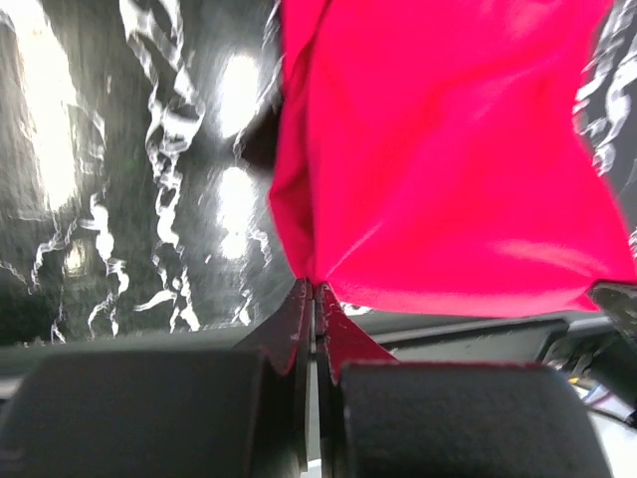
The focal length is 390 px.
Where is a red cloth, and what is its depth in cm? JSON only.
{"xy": [436, 189], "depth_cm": 20.3}
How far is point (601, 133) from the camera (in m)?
0.311
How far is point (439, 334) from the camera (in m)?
0.350
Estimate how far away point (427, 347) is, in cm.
35.0
